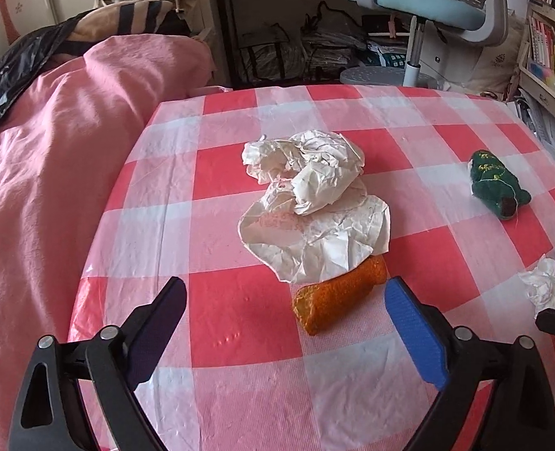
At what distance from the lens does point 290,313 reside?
128mm

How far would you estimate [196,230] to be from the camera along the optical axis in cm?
15.9

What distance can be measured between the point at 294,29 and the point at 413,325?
4.978ft

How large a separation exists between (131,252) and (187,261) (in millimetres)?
43

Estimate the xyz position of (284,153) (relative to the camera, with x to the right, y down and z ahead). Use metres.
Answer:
(0.004, -0.045, 0.156)

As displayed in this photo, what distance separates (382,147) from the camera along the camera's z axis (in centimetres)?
19.5

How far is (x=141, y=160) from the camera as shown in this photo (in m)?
0.199

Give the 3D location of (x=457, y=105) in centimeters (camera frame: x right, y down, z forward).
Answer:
(22.1, -14.4, 23.4)

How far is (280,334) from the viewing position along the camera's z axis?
4.79 inches

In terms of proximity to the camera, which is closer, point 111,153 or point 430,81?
point 111,153

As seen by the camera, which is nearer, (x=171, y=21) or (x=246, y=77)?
(x=171, y=21)

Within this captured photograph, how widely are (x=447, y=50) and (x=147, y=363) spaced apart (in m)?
1.134

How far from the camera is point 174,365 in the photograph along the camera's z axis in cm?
11.2

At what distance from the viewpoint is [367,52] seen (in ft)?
3.516

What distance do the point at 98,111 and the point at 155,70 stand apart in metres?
0.117

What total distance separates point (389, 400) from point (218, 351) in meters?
0.089

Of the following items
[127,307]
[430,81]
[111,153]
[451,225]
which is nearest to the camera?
[127,307]

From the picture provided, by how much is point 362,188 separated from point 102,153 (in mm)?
227

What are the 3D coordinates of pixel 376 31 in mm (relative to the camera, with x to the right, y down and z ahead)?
(551, -1069, 1055)

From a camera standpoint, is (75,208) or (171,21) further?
(171,21)

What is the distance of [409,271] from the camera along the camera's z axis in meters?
0.135

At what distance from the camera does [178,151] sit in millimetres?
204

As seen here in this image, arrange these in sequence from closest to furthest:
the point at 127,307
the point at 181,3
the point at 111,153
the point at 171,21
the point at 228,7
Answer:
the point at 127,307
the point at 111,153
the point at 171,21
the point at 181,3
the point at 228,7
